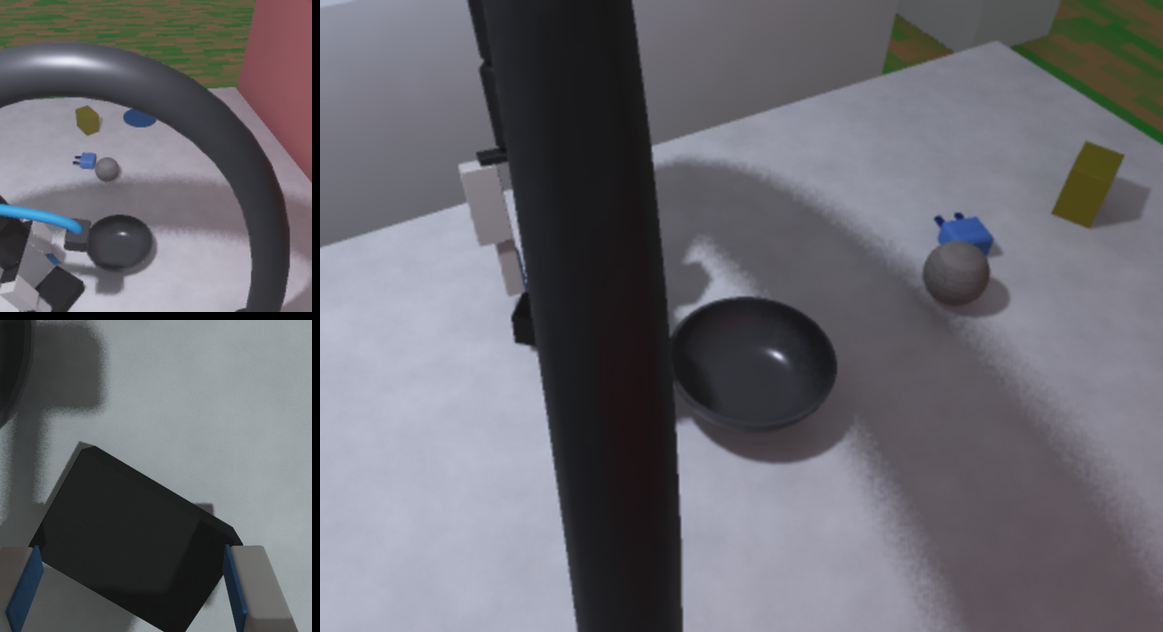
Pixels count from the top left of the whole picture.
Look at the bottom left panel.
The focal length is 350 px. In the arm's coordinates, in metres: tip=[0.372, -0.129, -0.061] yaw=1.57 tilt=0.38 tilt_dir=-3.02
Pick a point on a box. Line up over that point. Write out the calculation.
Box: at (134, 542)
Spot straight below the gripper: (139, 532)
Offset right in the picture ≈ -0.003 m
Offset up in the picture ≈ -0.005 m
Picture right, in the arm's axes = (cos(yaw), sin(yaw)) = (cos(1.57), sin(1.57)) = (0.001, 1.000)
Picture up, in the arm's axes = (-sin(yaw), cos(yaw)) = (-1.000, 0.001)
Move = offset right × picture right + offset up × picture up = -0.003 × (0.001, 1.000) + (-0.005) × (-1.000, 0.001) = (0.005, -0.003) m
New position = tip + move = (0.372, -0.129) + (0.005, -0.003) = (0.377, -0.132) m
Length of the move = √(0.005² + (-0.003)²) = 0.006 m
Already lined up (within 0.02 m)? 0.006 < 0.02, so yes
